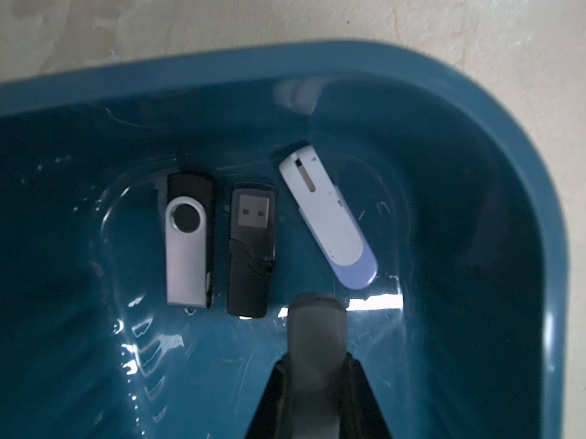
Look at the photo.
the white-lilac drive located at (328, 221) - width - 17 millimeters
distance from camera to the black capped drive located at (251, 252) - 113 millimeters
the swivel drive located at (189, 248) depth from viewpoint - 113 millimeters
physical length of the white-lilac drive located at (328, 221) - 58 millimeters
